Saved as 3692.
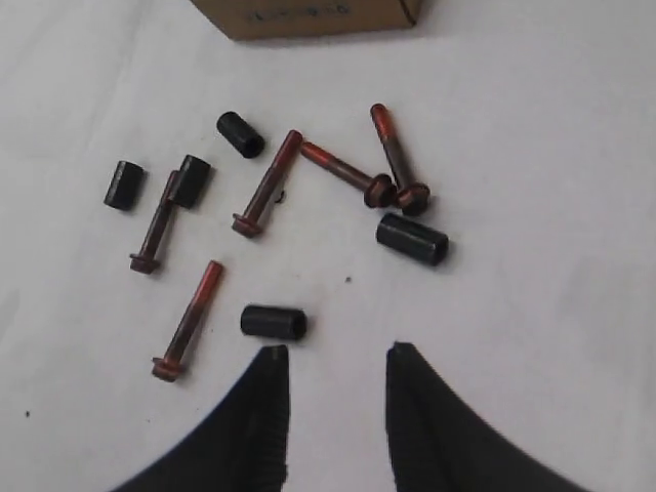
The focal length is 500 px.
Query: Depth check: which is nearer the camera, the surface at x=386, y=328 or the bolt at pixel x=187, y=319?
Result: surface at x=386, y=328
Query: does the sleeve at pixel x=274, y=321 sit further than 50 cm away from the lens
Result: no
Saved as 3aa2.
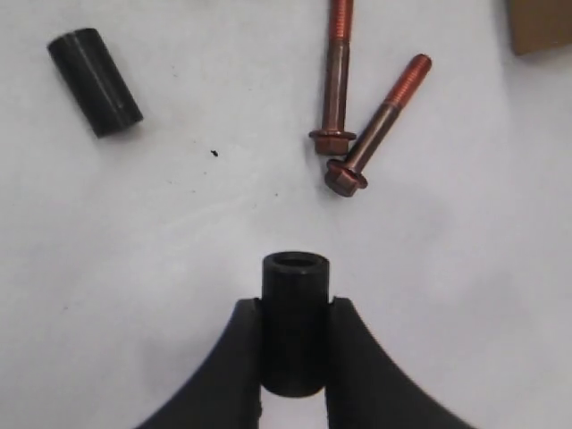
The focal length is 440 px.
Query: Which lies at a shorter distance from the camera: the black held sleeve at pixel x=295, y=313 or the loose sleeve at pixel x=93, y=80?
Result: black held sleeve
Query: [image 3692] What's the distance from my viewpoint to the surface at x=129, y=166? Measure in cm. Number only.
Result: 38.6
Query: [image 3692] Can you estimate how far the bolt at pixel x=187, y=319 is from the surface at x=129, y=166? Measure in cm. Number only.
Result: 13.7
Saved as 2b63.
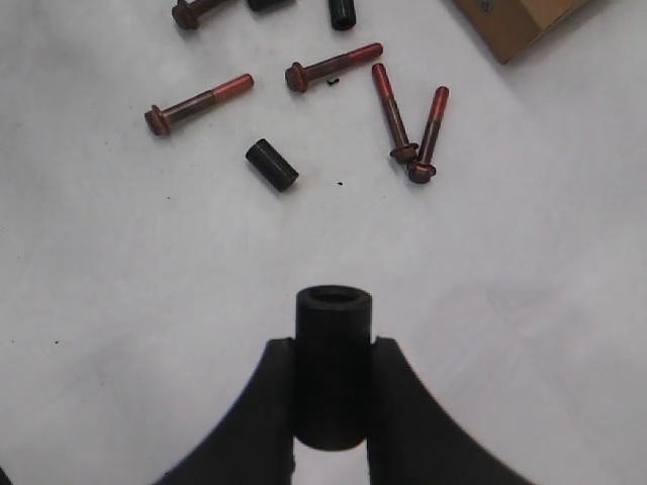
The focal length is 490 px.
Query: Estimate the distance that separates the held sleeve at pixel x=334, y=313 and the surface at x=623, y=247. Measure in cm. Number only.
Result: 36.4
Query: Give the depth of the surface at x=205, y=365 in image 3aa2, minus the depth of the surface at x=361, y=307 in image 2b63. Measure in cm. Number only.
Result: -2.3
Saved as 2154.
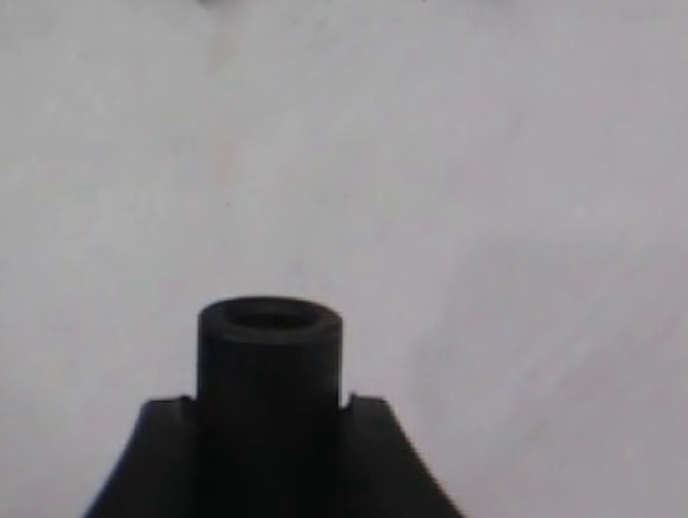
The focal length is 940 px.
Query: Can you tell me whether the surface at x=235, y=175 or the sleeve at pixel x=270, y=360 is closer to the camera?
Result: sleeve at pixel x=270, y=360
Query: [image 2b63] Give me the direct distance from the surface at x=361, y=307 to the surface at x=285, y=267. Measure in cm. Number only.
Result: 23.3
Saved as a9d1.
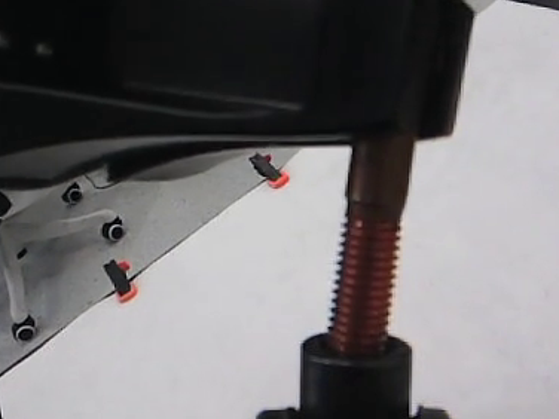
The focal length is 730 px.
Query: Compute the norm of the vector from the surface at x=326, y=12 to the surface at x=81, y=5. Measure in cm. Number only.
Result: 3.0
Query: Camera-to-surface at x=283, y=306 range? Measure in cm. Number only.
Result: 55.9
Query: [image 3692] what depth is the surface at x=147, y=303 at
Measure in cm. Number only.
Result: 35.4
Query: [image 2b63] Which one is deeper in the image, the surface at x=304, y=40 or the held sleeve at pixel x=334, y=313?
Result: surface at x=304, y=40
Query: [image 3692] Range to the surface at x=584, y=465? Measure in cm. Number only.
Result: 21.5
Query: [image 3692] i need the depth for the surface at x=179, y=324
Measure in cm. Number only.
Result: 32.3
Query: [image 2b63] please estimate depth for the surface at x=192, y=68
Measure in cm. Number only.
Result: 34.3
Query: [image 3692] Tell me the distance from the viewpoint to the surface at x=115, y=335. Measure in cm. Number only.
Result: 35.7
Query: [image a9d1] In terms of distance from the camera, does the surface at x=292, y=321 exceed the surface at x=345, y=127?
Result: yes
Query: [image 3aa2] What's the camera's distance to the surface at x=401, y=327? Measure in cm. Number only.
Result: 22.9
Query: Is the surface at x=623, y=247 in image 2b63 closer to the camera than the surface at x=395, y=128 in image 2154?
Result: no
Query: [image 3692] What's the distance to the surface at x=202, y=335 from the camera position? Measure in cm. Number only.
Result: 32.4
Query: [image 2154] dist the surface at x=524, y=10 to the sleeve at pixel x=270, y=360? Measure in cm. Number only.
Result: 25.7
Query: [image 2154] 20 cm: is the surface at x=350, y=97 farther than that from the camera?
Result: yes
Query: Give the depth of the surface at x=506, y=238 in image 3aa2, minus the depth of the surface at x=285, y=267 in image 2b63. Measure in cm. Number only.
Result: -9.6
